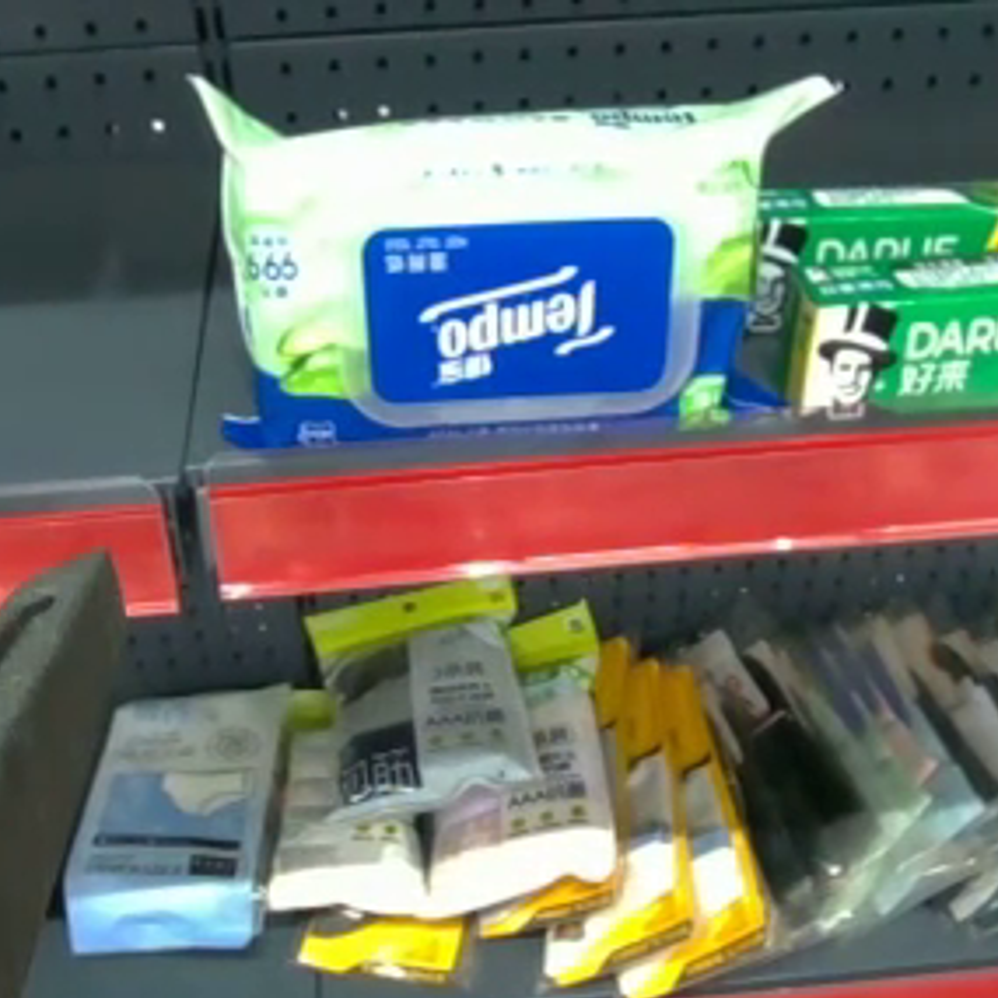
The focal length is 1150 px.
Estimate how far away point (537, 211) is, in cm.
35.8
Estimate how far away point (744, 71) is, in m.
0.614
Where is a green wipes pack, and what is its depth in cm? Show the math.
Pixel: (495, 264)
Edge pixels: (237, 264), (755, 261)
Size in the image = √((755 − 237)² + (264 − 261)²) = 518 px
Actual size ≈ 17.3 cm
Distance = focal length × actual size / size in the image = 1150 × 17.3 / 518 = 38.4 cm
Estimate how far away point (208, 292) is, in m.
0.507
